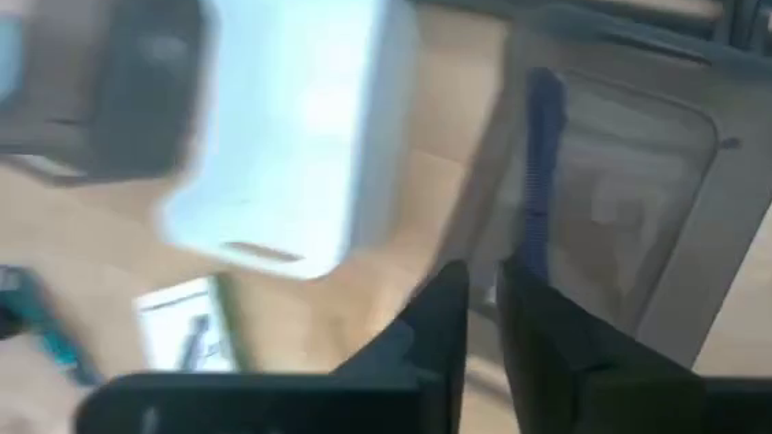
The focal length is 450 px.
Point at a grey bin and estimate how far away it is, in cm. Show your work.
Location: (689, 112)
Edge pixels: (482, 139), (757, 227)
Size in pixels = sqrt((757 - 482)^2 + (227 - 139)^2) = 289 px
True size: about 17.5 cm
Depth = focal length * true size / size in pixels = 450 * 17.5 / 289 = 27.2 cm
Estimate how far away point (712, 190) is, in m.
0.27
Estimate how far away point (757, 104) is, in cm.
25.7
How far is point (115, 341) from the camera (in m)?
0.42
